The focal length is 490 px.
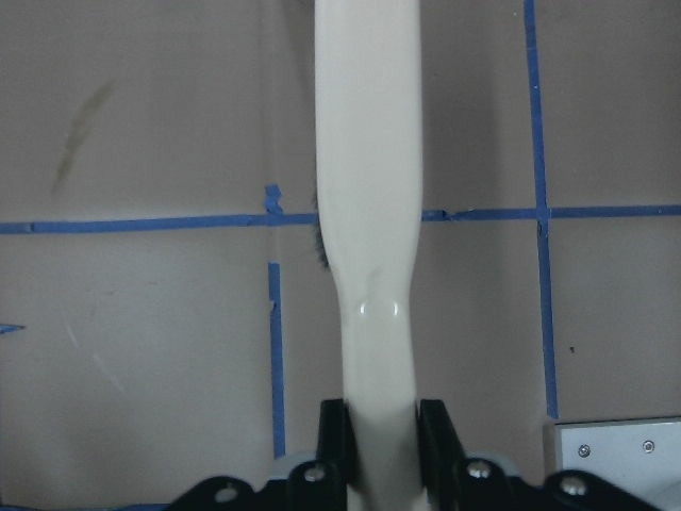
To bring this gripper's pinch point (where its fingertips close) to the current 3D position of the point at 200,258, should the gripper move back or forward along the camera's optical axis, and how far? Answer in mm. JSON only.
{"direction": "forward", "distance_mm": 271}

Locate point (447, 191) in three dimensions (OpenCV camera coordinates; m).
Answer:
(0.094, -0.060, 0.448)

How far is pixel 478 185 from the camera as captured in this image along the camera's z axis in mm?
450

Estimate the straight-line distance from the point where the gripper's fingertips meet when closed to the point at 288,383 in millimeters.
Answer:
281

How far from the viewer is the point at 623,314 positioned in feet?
1.48

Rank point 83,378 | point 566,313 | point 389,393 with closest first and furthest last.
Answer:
point 389,393
point 83,378
point 566,313

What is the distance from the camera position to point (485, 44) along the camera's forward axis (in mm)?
459

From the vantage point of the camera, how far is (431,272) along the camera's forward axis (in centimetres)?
44.3

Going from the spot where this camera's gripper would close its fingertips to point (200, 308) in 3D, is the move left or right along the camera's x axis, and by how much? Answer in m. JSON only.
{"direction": "left", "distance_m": 0.137}

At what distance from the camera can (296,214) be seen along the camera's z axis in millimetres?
438

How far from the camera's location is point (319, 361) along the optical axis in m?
0.43

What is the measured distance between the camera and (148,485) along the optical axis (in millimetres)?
419

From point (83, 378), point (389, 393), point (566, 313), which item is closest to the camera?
point (389, 393)

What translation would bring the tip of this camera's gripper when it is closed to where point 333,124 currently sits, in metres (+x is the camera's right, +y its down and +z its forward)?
(-0.016, -0.103, 0.008)

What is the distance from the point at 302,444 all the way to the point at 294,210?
0.20m

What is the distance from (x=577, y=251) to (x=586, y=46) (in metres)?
0.20

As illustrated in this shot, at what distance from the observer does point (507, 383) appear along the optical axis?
441 millimetres

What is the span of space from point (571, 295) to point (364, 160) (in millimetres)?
354

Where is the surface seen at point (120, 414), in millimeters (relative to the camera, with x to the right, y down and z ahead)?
(-190, 134, 421)

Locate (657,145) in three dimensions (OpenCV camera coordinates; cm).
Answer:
(29.5, -10.5, 46.3)

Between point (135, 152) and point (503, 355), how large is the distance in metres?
0.37

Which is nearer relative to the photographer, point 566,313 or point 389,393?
point 389,393

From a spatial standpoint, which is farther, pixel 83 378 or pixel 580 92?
pixel 580 92

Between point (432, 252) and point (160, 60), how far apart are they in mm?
298

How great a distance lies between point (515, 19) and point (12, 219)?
19.20 inches

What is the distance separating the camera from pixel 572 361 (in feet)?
1.46
